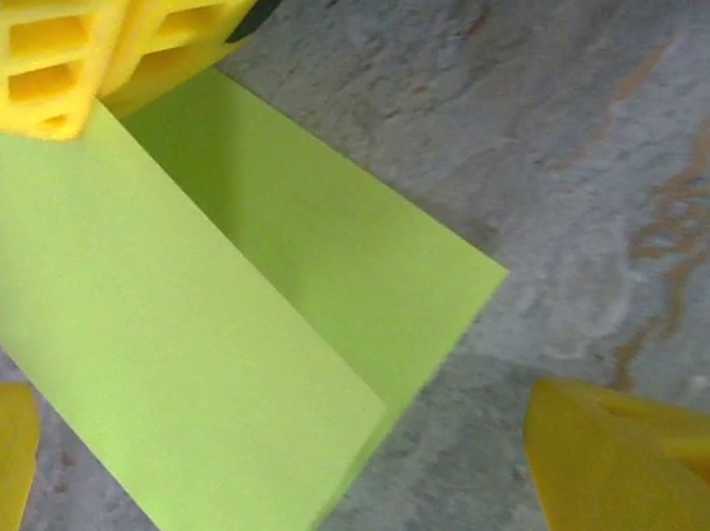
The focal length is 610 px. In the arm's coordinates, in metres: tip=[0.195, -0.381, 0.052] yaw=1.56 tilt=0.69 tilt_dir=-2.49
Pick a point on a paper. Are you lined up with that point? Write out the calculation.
Paper: at (233, 404)
Where the gripper would land if it went straight down: (278, 416)
Error right in the image: about -0.010 m
Error up in the image: about 0.000 m
Image right, in the arm's axes = (cos(yaw), sin(yaw)) = (cos(1.56), sin(1.56)) = (0.011, 1.000)
Image up, in the arm's axes = (-sin(yaw), cos(yaw)) = (-1.000, 0.011)
Move = error right * image right + error up * image up = -0.010 * (0.011, 1.000) + 0.000 * (-1.000, 0.011) = (0.000, -0.010) m
Goal = tip + move = (0.195, -0.381) + (0.000, -0.010) = (0.195, -0.391) m
Distance to move = sqrt(0.000^2 + (-0.010)^2) = 0.010 m
Lined up (within 0.02 m)? 0.010 < 0.02, so yes
